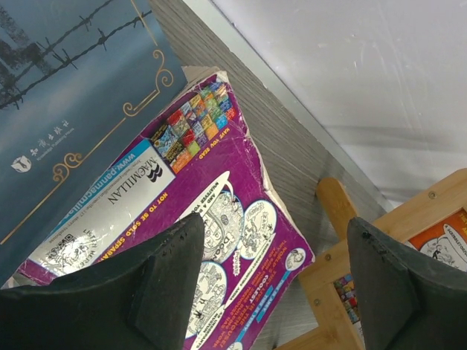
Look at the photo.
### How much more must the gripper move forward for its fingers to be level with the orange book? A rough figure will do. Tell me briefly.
64 millimeters along the approach axis.

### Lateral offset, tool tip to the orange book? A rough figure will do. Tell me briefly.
Just about 165 millimeters to the right.

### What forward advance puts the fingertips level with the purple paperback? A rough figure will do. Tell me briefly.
31 millimeters more.

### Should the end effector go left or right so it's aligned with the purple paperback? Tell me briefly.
I'm going with left.

